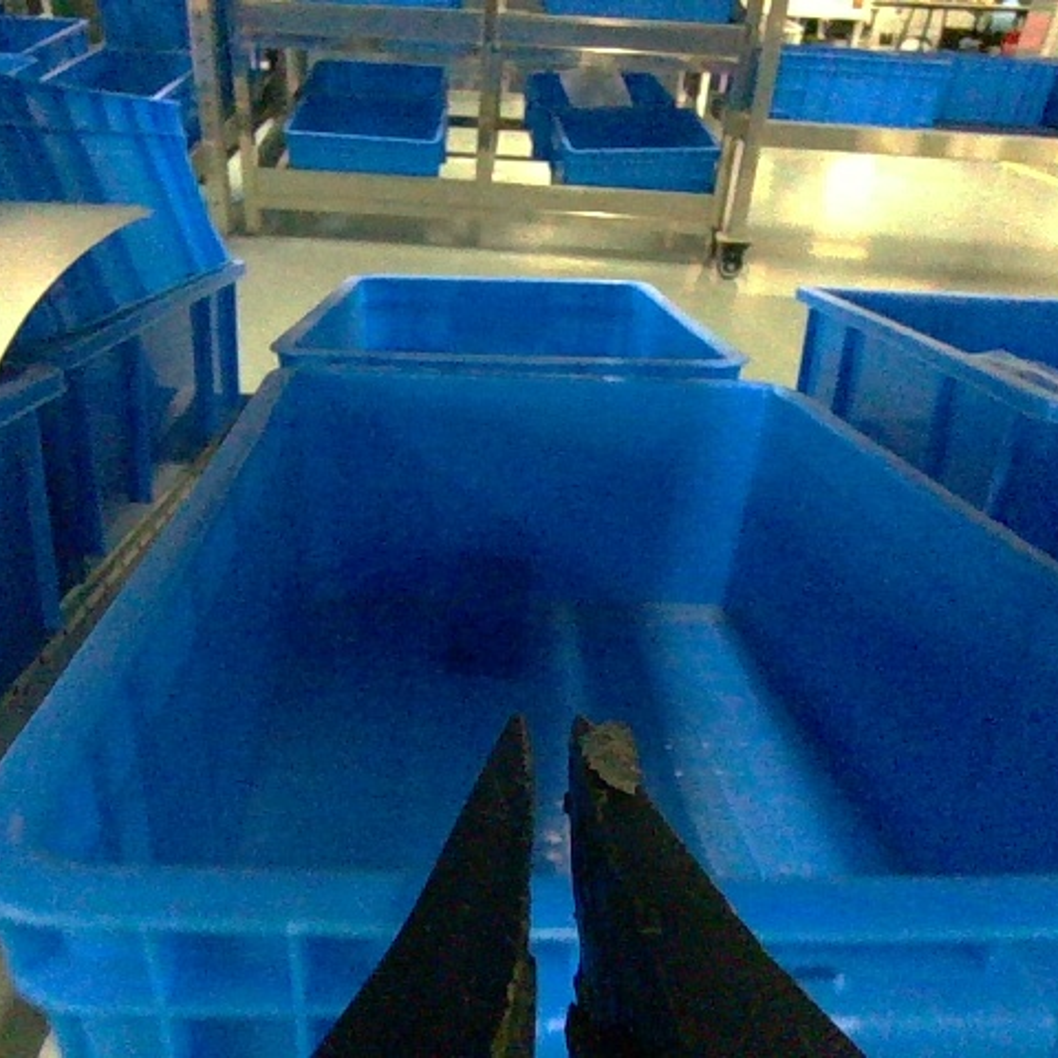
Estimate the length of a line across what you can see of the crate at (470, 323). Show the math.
Physical size ≈ 31.7 cm
Endpoints: (303, 319), (709, 331)
Apparent size = √((709 − 303)² + (331 − 319)²) = 406 px
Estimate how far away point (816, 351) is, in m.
0.91
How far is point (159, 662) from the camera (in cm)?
25.8
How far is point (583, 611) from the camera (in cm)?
58.7
